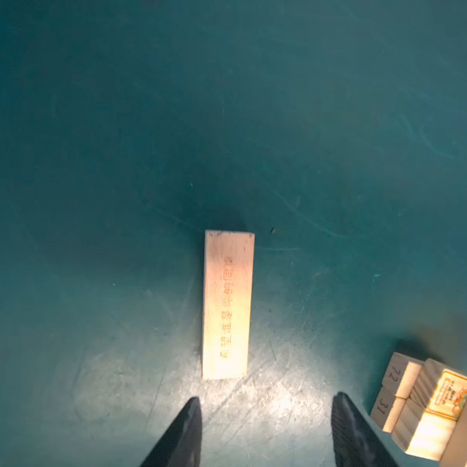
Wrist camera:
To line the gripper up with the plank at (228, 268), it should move 1.7 cm to the left and 2.3 cm up.
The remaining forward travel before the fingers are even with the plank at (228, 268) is 5.8 cm.
